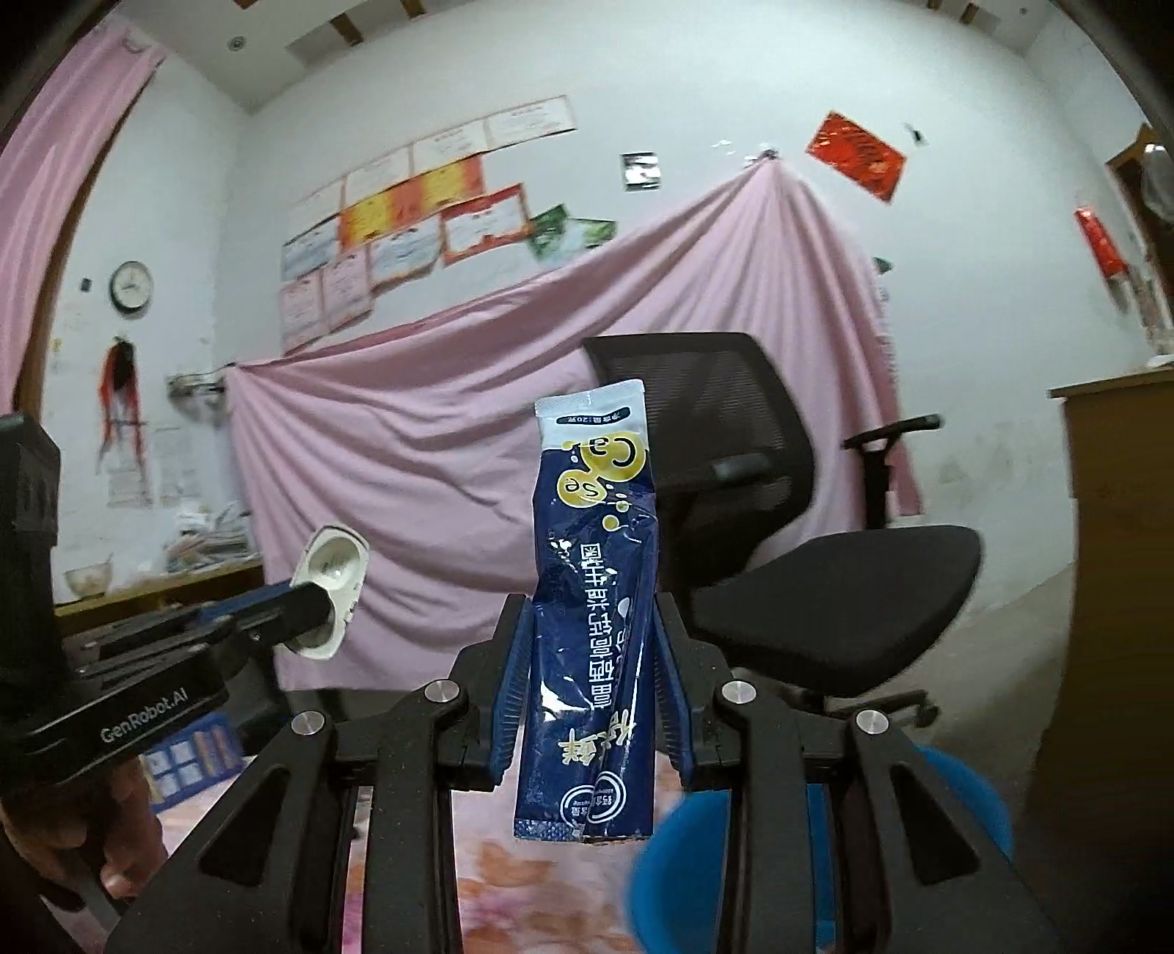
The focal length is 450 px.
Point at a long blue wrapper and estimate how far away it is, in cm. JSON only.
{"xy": [588, 750], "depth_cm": 9.3}
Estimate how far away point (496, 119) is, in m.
1.153
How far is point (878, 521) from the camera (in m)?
0.775
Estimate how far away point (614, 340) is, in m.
0.816
